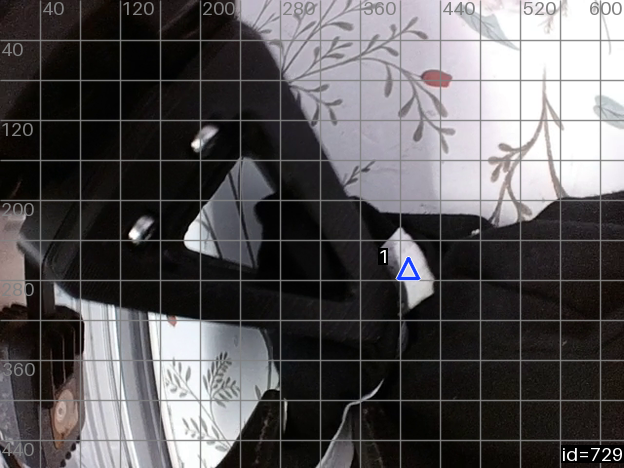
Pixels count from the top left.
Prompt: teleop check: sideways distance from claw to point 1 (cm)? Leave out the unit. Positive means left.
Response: -2.5

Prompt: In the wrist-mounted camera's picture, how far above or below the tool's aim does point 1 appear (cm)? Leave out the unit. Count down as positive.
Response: -4.0

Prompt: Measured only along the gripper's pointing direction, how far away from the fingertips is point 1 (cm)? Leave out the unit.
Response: 1.3

